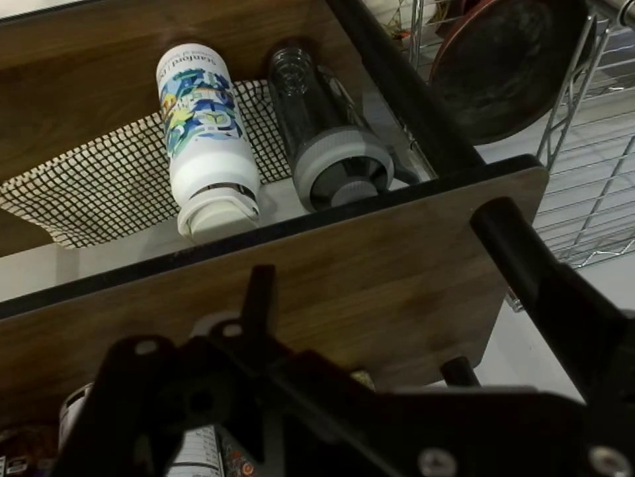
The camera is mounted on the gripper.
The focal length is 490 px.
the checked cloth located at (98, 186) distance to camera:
24in
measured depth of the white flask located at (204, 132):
17in
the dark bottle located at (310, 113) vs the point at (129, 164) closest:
The dark bottle located at (310, 113)
